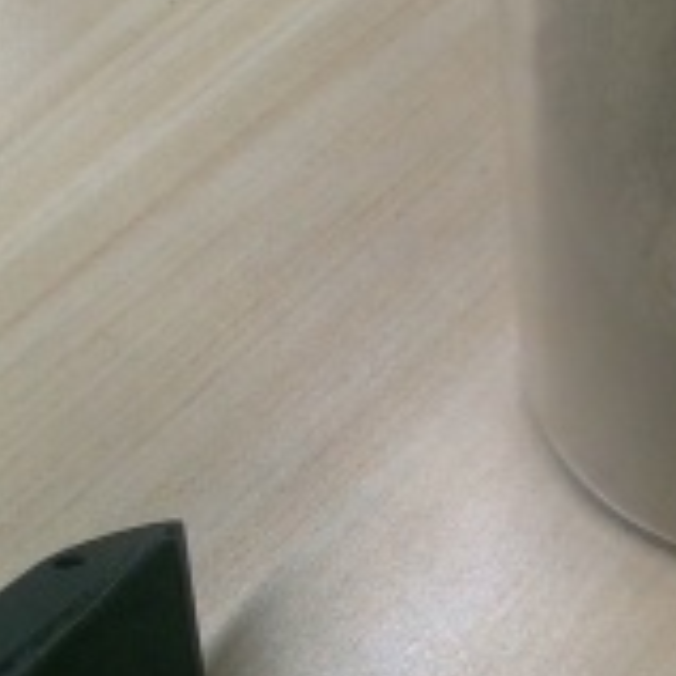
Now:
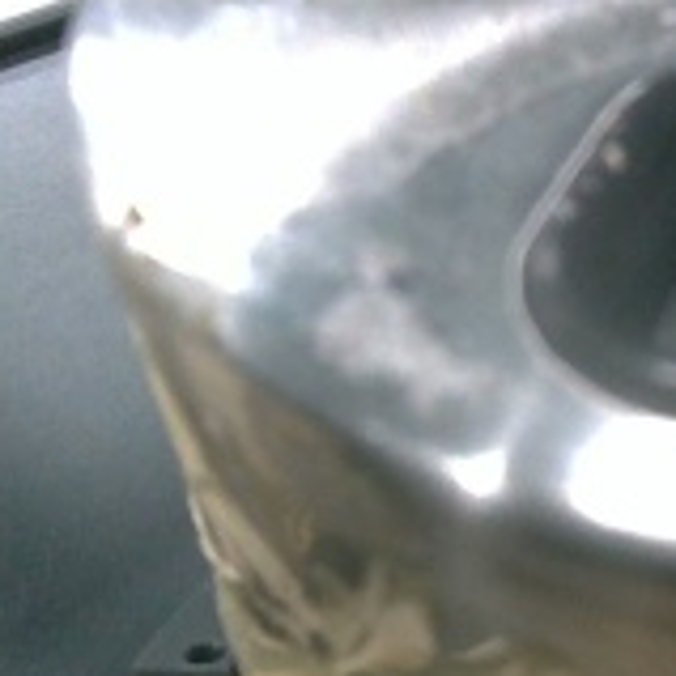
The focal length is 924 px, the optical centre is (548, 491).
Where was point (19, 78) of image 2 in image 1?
out of view
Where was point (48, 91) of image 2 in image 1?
out of view
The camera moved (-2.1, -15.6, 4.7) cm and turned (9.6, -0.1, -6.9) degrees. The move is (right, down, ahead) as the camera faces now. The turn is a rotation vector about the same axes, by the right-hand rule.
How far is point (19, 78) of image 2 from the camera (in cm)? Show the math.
In image 1: out of view, so can't triangulate
Estimated depth ~ 24.6 cm
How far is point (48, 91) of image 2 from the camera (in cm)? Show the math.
In image 1: out of view, so can't triangulate
Estimated depth ~ 24.3 cm
